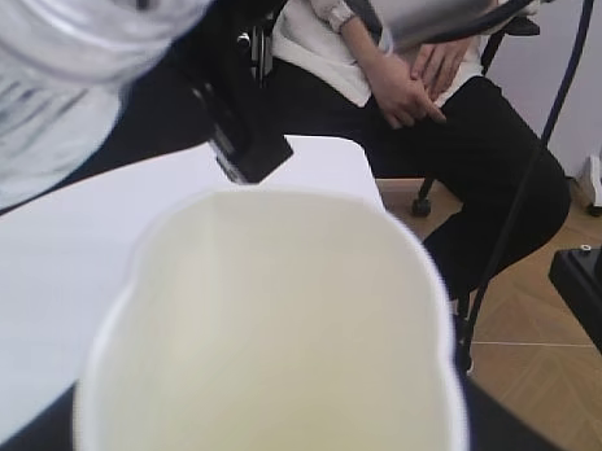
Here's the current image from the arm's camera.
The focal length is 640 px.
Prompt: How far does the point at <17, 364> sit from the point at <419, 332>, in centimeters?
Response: About 32.6 centimeters

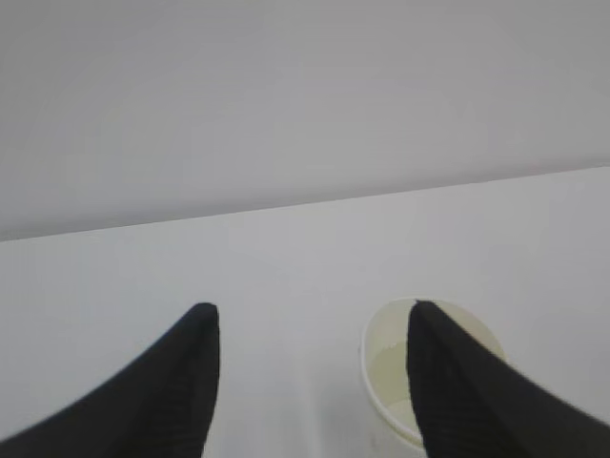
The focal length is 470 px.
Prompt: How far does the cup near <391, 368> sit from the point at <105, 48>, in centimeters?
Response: About 33.0 centimeters

